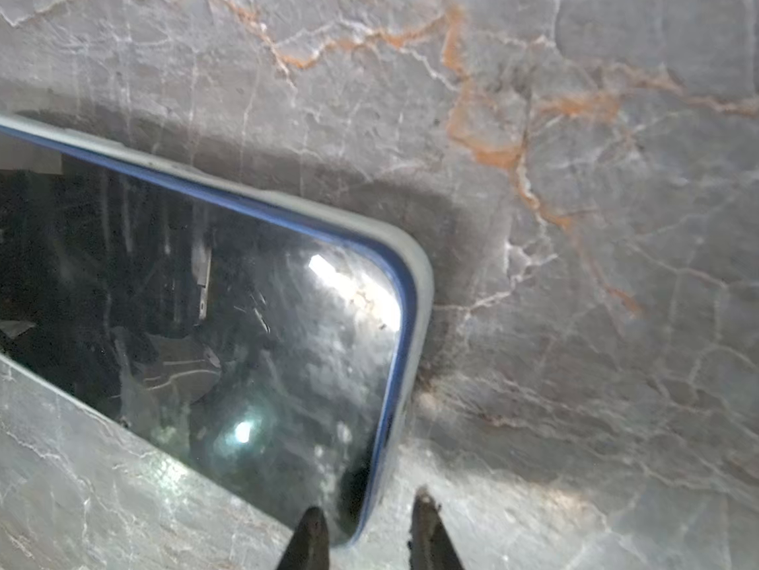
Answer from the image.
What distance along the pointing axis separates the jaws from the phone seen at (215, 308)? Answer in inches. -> 1.1 inches
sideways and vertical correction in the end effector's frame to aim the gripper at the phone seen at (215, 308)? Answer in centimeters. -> 3.3 centimeters left, 3.5 centimeters up
